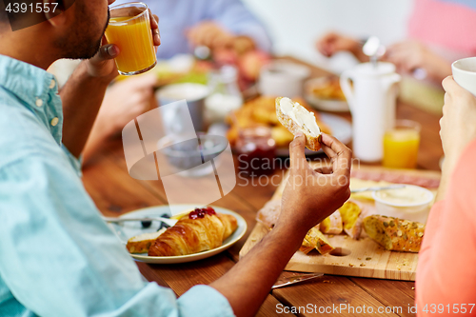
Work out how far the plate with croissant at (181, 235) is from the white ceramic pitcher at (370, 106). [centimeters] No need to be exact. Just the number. 51
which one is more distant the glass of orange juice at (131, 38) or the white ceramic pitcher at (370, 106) white ceramic pitcher
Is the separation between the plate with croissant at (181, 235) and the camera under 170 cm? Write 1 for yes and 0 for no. 1
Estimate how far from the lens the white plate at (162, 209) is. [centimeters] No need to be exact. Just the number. 122
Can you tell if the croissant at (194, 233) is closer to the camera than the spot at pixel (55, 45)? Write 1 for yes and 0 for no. 0
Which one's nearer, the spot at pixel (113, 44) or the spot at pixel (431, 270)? spot at pixel (431, 270)
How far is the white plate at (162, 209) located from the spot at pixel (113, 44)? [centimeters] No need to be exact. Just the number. 29
